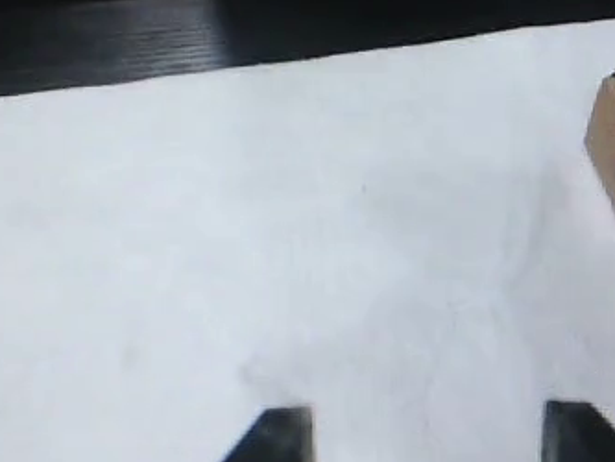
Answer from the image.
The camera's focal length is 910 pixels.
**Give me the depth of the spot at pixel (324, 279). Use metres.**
Around 0.408 m

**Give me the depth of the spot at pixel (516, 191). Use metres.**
Around 0.422 m

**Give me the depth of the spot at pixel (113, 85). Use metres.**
Around 0.474 m

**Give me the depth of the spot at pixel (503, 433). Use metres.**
Around 0.366 m

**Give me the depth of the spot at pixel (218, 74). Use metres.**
Around 0.472 m

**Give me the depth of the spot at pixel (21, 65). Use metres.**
Around 0.494 m

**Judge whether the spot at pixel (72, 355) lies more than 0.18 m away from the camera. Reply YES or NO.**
YES

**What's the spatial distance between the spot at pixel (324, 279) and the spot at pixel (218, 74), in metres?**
Around 0.131 m

